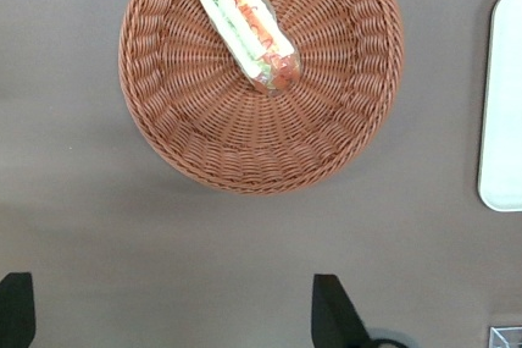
**Coming at the sandwich from the side opposite the gripper: is that from the right or left in the image?**
Right

**Gripper's trailing side when heading for the sandwich, camera view: left or right?**
Left

